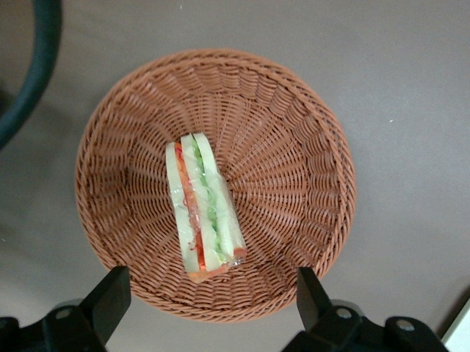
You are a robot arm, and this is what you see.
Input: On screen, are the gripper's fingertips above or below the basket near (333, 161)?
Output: Below.
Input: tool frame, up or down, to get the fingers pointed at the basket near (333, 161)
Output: Up.
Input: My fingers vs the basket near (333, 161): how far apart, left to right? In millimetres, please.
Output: 109mm to the right.
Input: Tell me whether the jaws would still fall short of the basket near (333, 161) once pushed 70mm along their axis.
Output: Yes.
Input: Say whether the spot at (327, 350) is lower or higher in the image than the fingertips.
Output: Lower.
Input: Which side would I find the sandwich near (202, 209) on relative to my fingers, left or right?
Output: Left.
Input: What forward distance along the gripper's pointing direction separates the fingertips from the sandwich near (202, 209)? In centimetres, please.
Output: Around 9.3cm.
